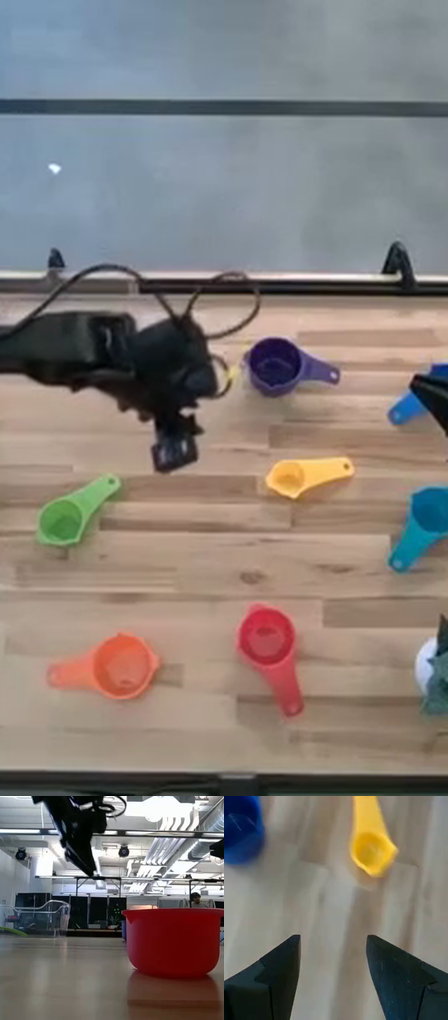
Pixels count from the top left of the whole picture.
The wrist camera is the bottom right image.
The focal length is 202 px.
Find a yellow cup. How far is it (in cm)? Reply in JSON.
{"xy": [372, 849], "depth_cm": 26.8}
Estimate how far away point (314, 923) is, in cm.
26.0
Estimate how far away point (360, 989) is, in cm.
25.0
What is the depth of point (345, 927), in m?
0.26
